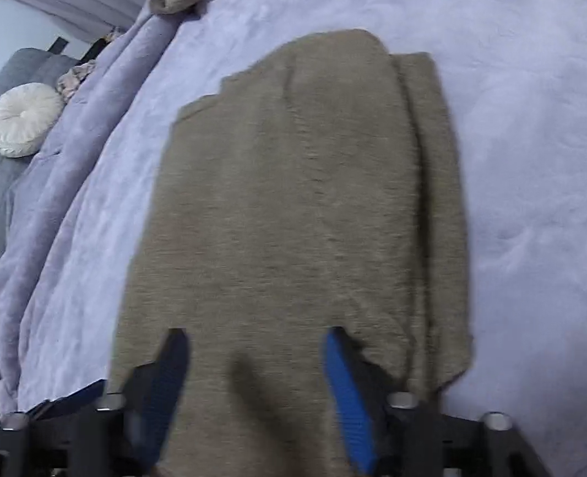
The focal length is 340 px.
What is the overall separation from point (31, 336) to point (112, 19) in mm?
1935

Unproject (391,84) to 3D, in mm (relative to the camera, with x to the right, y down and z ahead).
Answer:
(46, -71, 141)

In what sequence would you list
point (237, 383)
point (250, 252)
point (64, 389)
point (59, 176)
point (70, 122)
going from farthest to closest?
point (70, 122) → point (59, 176) → point (64, 389) → point (250, 252) → point (237, 383)

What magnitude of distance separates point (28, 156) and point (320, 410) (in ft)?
4.838

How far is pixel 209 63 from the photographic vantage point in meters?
0.341

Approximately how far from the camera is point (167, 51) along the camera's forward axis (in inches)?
20.00

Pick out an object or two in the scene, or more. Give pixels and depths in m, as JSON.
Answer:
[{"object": "round white cushion", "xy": [21, 126], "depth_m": 0.962}]

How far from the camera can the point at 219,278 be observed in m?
0.160

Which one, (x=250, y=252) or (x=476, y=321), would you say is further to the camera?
(x=250, y=252)

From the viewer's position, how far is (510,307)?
0.104 meters

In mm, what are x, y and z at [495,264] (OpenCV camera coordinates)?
(78, 9, 113)

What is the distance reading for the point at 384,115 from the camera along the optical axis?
0.138 metres

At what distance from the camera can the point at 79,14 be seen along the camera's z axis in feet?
4.766

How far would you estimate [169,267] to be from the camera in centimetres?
18.0

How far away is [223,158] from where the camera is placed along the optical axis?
19.6 cm

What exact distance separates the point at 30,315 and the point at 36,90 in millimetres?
1072

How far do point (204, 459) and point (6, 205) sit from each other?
1.370m

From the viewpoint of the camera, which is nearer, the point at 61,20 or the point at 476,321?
the point at 476,321
